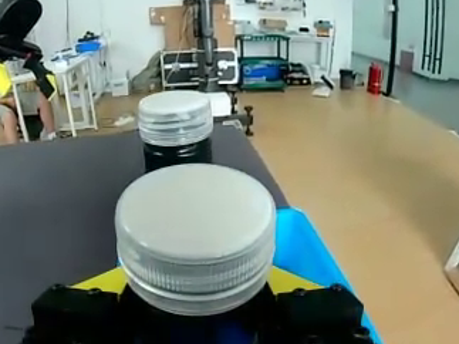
A gripper closing on the cap seen at (193,223) needs an opening of about 42 mm.
